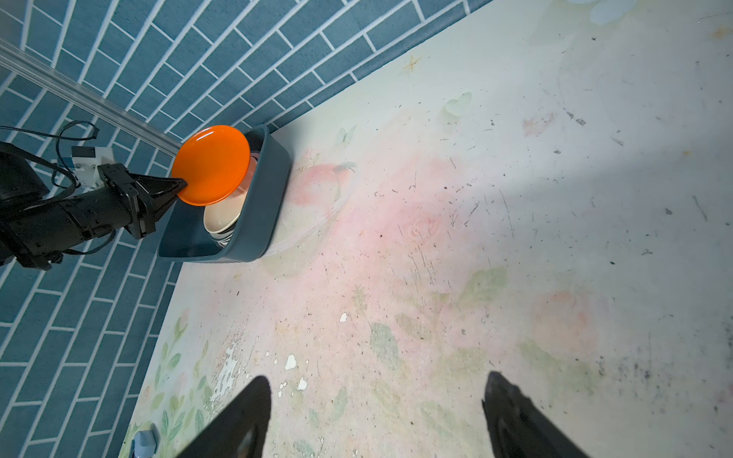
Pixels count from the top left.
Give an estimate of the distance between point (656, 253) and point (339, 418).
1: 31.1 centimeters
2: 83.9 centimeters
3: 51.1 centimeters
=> 1
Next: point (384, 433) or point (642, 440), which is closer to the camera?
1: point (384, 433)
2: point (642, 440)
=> 2
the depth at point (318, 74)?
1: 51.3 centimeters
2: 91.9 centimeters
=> 1
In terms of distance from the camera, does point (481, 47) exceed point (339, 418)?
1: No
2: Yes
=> 2
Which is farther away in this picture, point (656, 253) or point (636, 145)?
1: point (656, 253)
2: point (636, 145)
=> 2
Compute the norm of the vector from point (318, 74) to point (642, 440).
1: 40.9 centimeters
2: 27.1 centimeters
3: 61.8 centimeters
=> 3
